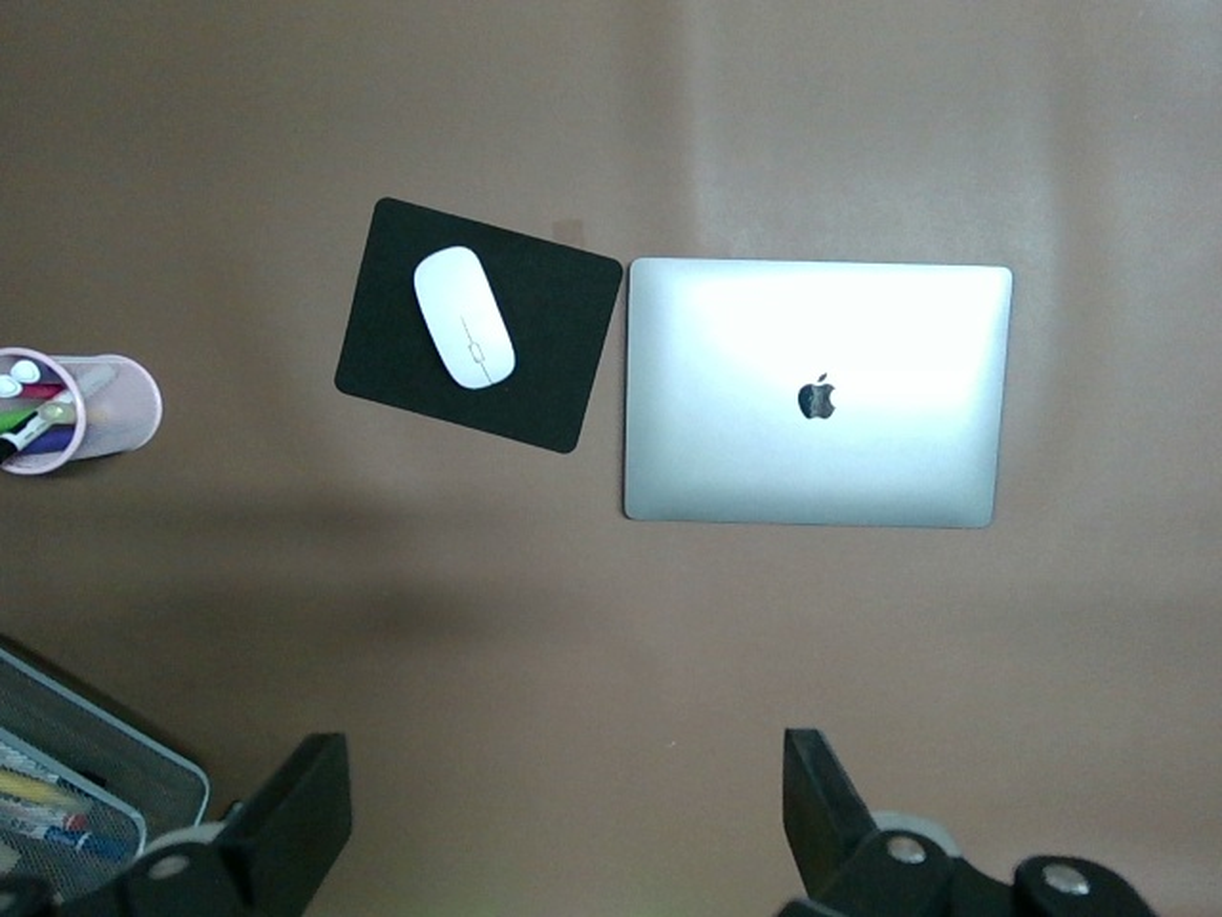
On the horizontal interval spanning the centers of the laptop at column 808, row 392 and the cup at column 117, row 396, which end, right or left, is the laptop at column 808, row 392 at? right
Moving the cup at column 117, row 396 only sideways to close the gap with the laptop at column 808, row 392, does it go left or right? right
